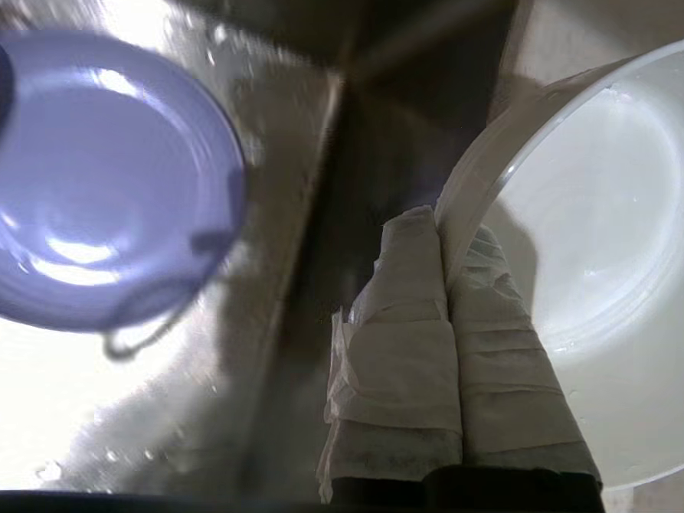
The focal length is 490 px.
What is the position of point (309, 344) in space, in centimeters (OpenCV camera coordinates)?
(-2.4, 6.7, 38.2)

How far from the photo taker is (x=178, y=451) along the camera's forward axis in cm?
39.0

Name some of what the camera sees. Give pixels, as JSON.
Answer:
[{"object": "white bowl", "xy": [663, 249]}]

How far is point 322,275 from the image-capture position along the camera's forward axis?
0.385 metres

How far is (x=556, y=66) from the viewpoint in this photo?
0.250m

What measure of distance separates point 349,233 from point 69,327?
21.1 cm

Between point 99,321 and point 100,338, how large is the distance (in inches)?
0.50

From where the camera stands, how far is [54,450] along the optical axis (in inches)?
14.58

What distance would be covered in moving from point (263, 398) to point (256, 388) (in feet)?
0.039

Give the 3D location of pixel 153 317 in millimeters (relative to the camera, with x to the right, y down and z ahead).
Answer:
(-143, 47, 393)

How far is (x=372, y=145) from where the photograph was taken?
0.350 metres

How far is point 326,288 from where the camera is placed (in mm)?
377

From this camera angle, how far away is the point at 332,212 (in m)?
0.394

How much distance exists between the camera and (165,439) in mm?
386

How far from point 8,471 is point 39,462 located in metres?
0.021
